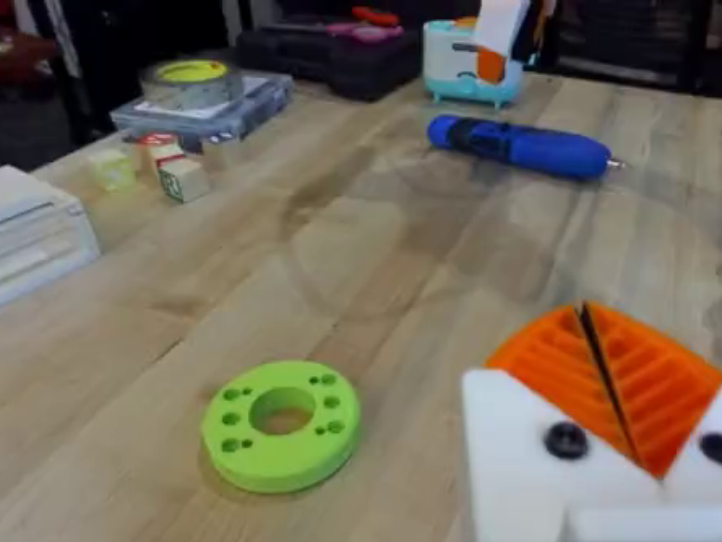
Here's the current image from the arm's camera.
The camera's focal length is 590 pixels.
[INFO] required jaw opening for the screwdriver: 4.3cm
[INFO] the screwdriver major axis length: 22.4cm
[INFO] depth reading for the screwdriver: 61.7cm
